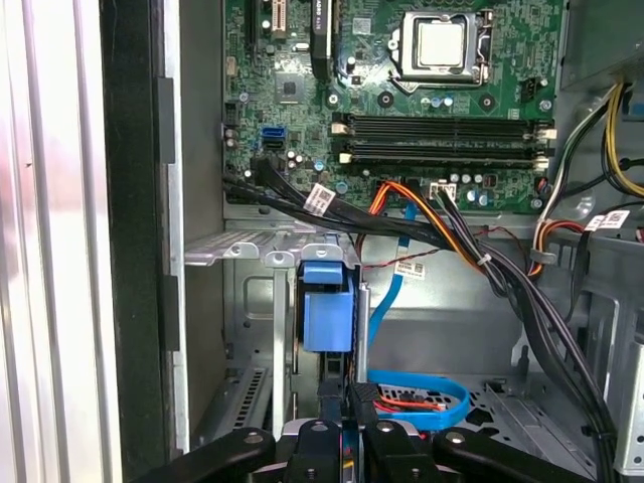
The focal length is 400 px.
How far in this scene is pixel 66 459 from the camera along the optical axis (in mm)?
359

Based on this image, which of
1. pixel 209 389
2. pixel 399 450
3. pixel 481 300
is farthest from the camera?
pixel 481 300

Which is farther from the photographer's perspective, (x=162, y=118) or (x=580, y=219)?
(x=580, y=219)

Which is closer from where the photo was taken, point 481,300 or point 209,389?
point 209,389

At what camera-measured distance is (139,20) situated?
0.143 meters

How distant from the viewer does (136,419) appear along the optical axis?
0.163m

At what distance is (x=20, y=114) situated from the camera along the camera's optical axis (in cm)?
32.2

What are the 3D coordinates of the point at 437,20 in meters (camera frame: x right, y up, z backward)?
(0.085, 0.165, -0.288)

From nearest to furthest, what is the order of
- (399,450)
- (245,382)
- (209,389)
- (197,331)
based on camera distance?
1. (399,450)
2. (197,331)
3. (209,389)
4. (245,382)

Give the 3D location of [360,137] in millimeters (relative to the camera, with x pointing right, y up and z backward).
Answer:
(30, 81, -292)

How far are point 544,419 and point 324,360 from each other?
0.215m

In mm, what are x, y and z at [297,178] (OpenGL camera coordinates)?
(-17, 52, -304)

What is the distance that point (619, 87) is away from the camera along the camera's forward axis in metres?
0.281

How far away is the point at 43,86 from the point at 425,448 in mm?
380

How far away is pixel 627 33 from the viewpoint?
0.238 meters

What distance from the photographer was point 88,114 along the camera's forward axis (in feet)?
1.063

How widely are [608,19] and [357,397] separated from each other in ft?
0.947

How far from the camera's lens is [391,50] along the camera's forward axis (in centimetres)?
29.2

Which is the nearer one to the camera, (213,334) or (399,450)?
(399,450)

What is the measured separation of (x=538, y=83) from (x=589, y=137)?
0.062 metres

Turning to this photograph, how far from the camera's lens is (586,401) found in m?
0.208

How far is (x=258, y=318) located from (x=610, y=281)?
248 mm

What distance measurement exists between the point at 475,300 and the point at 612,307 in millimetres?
116
